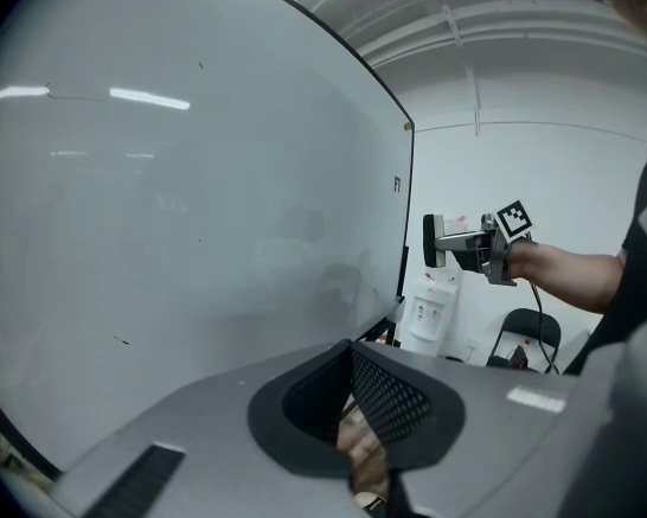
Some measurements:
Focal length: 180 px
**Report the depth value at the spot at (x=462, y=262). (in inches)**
Around 12.5 inches.

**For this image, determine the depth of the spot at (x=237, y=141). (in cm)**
Depth: 22.8 centimeters.

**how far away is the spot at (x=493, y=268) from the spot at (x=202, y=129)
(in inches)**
Around 20.4 inches, point to point.

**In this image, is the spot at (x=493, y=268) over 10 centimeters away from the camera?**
Yes.

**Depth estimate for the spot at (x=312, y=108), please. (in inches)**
Its depth is about 11.6 inches.

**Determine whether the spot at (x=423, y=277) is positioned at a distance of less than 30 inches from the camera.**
No.

